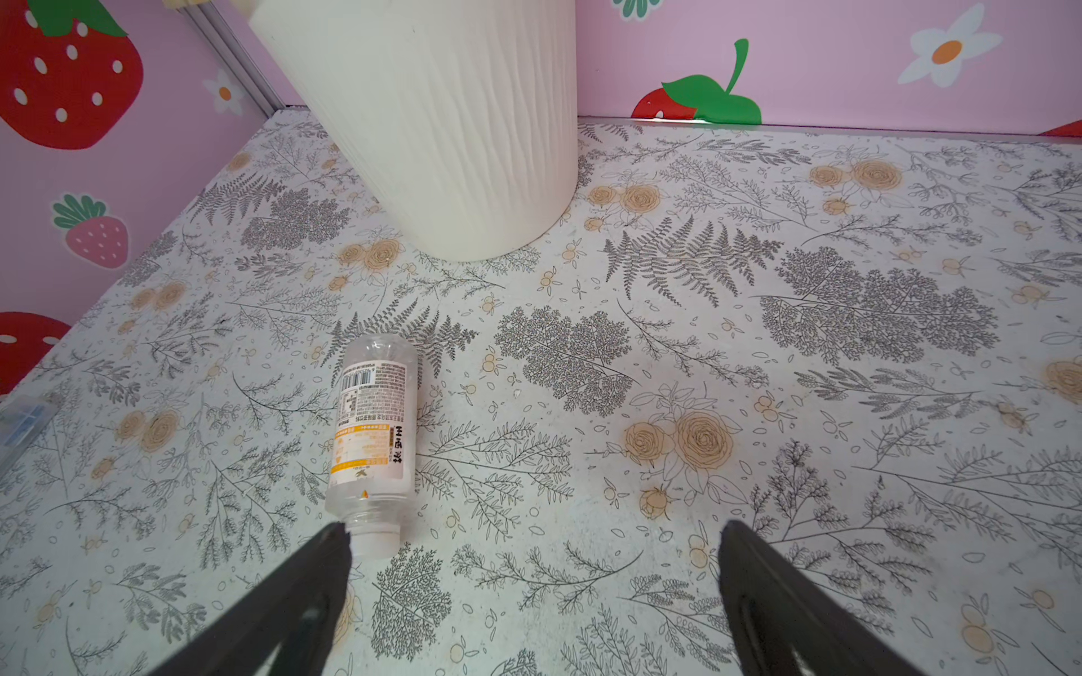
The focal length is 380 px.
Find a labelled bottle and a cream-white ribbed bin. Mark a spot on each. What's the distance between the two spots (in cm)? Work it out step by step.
Labelled bottle: pixel (369, 484), depth ~ 24.7 cm
Cream-white ribbed bin: pixel (437, 85), depth ~ 24.6 cm
Offset across the image ~ 24.6 cm
Depth offset = 24.7 - 24.6 = 0.1 cm
Distance = sqrt(offset across the image**2 + depth offset**2) = sqrt(24.6**2 + 0.1**2) = 24.6 cm
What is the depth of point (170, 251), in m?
0.51
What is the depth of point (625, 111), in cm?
49.0
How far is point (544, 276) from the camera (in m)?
0.37
